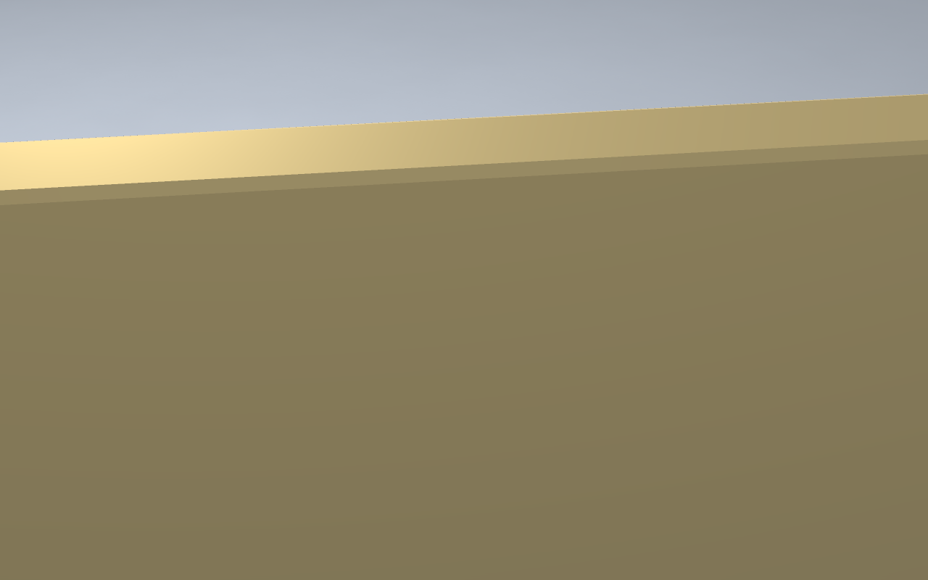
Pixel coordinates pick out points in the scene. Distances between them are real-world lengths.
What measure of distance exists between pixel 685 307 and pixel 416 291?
30 millimetres

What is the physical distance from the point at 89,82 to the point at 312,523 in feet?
1.981

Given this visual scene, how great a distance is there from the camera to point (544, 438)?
207 millimetres

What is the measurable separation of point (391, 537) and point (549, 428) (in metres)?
0.031

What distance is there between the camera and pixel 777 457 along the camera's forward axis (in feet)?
0.705

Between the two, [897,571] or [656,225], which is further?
[897,571]

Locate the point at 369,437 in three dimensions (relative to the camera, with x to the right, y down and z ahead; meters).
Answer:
(-0.011, 0.017, 0.203)

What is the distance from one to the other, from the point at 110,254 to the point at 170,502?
0.163 feet

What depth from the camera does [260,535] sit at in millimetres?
219

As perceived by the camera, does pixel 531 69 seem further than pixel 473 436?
Yes

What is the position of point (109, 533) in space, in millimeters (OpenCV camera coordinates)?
(-45, 31, 216)

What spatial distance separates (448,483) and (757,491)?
0.134ft

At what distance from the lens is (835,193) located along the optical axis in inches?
6.82

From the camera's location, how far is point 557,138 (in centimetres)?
16.9

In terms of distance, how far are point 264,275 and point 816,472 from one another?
0.269ft

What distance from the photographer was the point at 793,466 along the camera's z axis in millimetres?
217

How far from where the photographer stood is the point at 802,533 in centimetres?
23.2

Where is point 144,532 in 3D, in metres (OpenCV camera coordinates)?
(-0.040, 0.031, 0.216)

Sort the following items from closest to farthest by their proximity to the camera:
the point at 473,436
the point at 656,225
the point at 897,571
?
1. the point at 656,225
2. the point at 473,436
3. the point at 897,571

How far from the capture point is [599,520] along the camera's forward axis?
0.224 meters

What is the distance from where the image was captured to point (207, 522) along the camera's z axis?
21.6 centimetres

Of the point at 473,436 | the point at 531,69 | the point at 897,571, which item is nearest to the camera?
the point at 473,436
